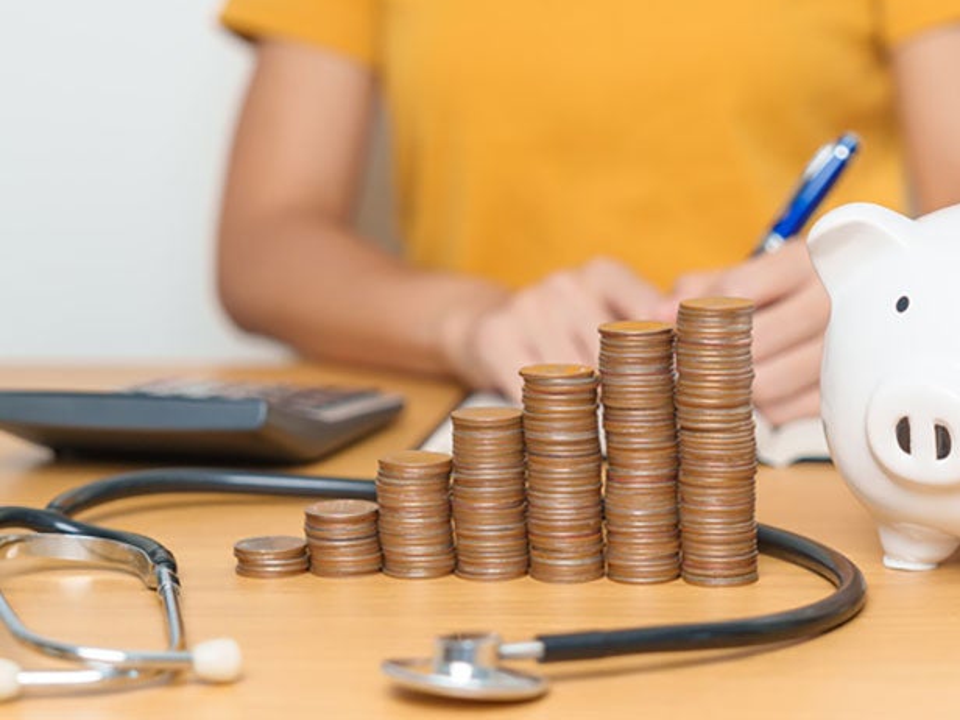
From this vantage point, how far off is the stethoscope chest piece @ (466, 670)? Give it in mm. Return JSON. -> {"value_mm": 616}
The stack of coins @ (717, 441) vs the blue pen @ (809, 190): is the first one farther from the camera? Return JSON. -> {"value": false}
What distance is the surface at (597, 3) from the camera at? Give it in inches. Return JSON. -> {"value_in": 47.1}
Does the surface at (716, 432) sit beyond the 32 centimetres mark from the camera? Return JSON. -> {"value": true}
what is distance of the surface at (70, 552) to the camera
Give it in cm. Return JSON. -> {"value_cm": 72.7}
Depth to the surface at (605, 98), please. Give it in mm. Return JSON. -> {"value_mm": 1198}
